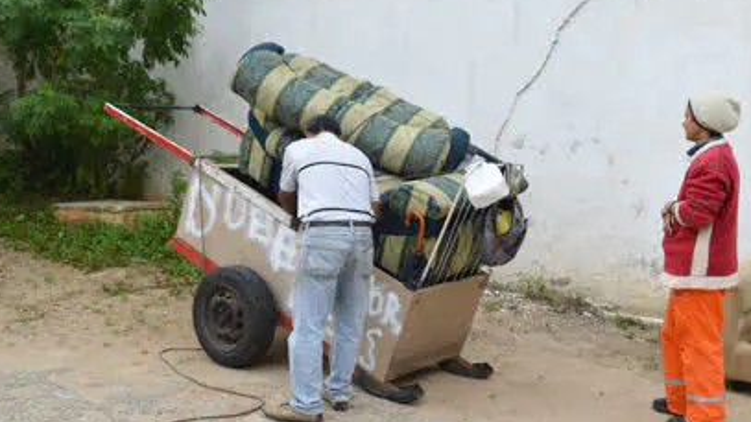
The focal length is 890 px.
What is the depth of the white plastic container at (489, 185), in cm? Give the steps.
Endpoints: (484, 160), (484, 209)
True size: about 25.9 cm
Apparent size = 209 - 160 = 49 px
Depth = focal length * true size / apparent size = 890 * 25.9 / 49 = 470.4 cm
